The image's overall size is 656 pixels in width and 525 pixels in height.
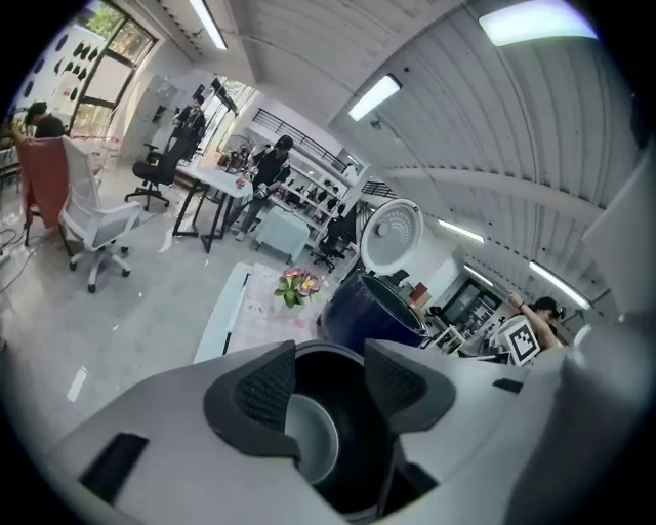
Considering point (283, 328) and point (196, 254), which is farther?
point (196, 254)

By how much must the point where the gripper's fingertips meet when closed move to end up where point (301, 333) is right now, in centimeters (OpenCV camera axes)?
(-6.6, 14.5, 31.9)

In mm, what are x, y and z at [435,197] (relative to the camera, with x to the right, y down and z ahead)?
(2347, -1408, 2704)

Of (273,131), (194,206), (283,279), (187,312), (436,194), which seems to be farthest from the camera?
(273,131)

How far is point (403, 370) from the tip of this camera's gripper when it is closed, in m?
0.059

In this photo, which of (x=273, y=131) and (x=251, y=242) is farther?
(x=273, y=131)

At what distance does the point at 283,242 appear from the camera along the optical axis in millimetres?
2194

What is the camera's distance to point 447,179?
6.095 ft

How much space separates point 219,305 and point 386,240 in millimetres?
528

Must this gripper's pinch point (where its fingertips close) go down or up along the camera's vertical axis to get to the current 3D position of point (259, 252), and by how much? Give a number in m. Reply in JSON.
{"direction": "up", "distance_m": 0.230}

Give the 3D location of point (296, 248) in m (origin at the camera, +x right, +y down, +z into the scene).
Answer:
(-0.373, -0.239, 2.273)

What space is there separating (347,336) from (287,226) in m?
1.963

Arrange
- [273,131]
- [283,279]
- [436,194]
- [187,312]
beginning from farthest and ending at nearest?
[273,131] > [436,194] > [187,312] > [283,279]

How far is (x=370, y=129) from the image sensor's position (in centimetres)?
222.9

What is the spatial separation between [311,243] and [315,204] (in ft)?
2.801

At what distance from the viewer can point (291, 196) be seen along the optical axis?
11.688 ft

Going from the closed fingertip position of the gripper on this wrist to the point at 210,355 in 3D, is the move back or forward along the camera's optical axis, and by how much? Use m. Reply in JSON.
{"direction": "forward", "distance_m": 0.127}

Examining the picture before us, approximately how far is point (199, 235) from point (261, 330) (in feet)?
6.232

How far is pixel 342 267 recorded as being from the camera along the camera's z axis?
3.311 metres

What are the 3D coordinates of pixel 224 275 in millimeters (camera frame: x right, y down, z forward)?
(-975, 104, 1431)

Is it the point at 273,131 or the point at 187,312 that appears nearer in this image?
the point at 187,312

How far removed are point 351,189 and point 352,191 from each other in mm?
51

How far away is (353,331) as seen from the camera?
0.363 m

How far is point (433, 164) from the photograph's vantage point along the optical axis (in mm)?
2025

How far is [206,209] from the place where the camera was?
2152 mm

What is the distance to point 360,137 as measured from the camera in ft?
8.760

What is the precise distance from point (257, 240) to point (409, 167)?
3084 millimetres
